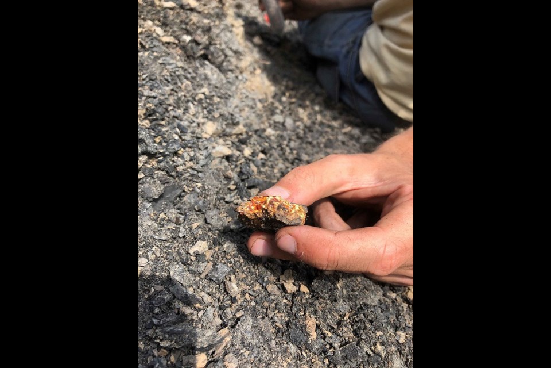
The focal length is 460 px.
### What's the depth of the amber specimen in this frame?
284mm

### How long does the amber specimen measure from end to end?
43mm

